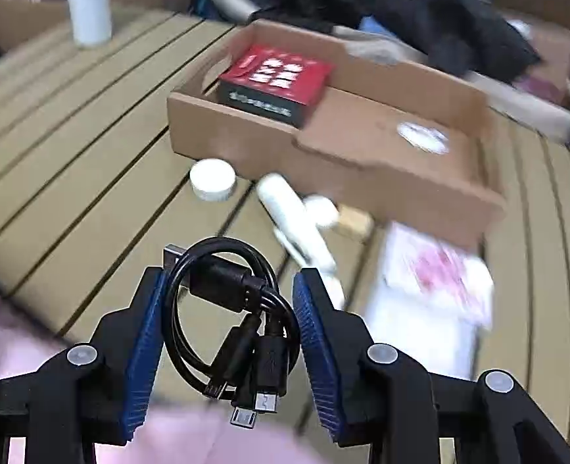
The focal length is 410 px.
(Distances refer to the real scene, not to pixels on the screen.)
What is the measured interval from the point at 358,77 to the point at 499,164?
0.22 meters

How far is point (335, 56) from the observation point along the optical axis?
462 mm

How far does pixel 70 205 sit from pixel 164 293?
27.2cm

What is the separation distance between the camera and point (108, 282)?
287mm

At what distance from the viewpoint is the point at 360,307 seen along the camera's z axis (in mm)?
307

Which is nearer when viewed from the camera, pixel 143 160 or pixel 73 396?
pixel 73 396

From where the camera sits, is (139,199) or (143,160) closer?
(139,199)

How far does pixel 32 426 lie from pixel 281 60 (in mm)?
474

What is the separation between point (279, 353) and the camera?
0.11 meters

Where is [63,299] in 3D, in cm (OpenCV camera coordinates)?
(-16.4, 5.6, 26.9)

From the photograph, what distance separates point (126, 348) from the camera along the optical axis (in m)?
0.08

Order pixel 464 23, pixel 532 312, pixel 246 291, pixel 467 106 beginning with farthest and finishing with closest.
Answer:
1. pixel 464 23
2. pixel 467 106
3. pixel 532 312
4. pixel 246 291

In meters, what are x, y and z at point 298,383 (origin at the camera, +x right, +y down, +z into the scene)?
(0.011, 0.103, 0.263)

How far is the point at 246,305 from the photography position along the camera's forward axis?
127 millimetres

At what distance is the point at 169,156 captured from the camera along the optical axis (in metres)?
0.38

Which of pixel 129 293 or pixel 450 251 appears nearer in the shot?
pixel 129 293

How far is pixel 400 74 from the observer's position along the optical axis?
0.45m

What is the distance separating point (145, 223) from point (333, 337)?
0.27m

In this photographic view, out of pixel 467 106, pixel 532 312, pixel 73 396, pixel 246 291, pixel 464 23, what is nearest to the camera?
pixel 73 396

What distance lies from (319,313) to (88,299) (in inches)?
9.41

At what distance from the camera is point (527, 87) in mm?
612

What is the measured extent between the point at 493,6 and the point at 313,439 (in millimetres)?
732

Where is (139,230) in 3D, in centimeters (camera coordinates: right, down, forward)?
(-12.0, 0.0, 32.1)
